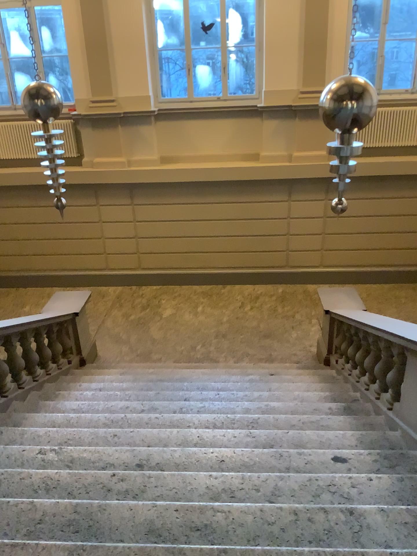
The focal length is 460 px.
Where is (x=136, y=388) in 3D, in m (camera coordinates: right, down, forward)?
(-0.71, 1.17, 4.60)

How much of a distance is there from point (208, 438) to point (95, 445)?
2.53ft

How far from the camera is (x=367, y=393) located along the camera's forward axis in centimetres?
423

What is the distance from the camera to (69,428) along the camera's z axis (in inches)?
138

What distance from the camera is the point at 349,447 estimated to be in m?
3.05

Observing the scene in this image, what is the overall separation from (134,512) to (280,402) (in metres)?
2.11

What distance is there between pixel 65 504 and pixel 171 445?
2.92ft

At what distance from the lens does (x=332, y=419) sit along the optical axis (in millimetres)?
3617

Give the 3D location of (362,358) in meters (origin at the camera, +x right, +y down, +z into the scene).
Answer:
(1.44, 0.80, 4.27)

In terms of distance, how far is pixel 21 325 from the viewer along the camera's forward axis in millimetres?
4344

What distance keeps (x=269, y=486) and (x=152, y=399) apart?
1938 millimetres

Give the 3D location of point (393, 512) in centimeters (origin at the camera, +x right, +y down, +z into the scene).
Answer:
(90, 116, 222)

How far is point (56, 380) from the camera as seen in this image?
4.89 metres

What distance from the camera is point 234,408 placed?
12.9 feet

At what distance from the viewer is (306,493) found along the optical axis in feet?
7.93

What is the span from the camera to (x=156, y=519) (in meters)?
2.21
